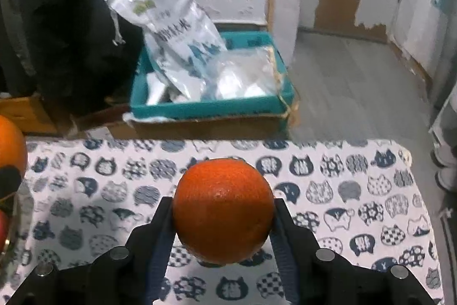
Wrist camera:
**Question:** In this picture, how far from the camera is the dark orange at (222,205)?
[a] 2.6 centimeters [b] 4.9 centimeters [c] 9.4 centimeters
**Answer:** c

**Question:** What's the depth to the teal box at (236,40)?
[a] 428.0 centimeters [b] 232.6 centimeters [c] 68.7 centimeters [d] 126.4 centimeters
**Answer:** c

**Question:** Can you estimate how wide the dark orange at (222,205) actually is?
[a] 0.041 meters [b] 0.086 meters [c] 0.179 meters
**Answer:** a

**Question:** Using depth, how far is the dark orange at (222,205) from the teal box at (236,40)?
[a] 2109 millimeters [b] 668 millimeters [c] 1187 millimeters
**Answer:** b

